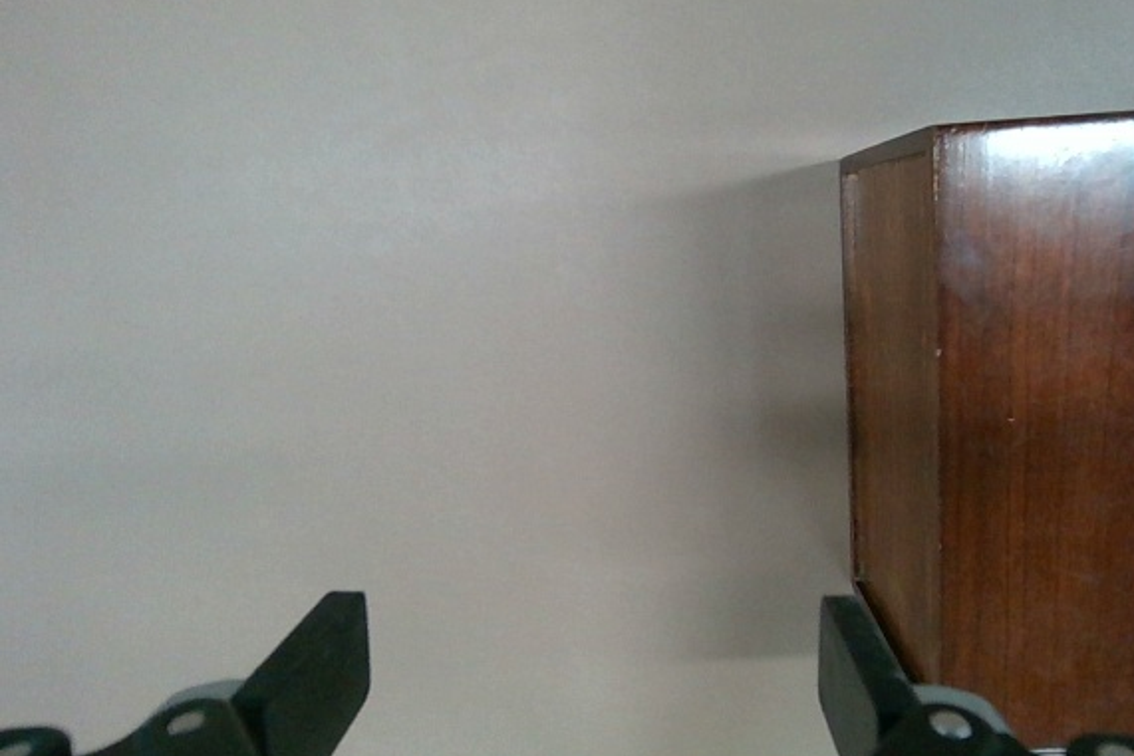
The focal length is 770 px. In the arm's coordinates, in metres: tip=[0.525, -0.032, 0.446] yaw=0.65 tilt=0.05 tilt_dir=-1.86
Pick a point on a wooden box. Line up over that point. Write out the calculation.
Wooden box: pixel (1057, 282)
Where the gripper would land: (651, 357)
Error right in the picture ≈ 0.213 m
Error up in the picture ≈ 0.063 m
Picture right, in the arm's axes = (cos(yaw), sin(yaw)) = (cos(0.65), sin(0.65)) = (0.796, 0.605)
Picture up, in the arm's axes = (-sin(yaw), cos(yaw)) = (-0.605, 0.796)
Move = error right * picture right + error up * picture up = 0.213 * (0.796, 0.605) + 0.063 * (-0.605, 0.796) = (0.131, 0.179) m
Target = tip + move = (0.525, -0.032) + (0.131, 0.179) = (0.656, 0.147) m
Distance to move = sqrt(0.131^2 + 0.179^2) = 0.222 m
Lined up already (within 0.02 m)? 0.222 >= 0.02, so no
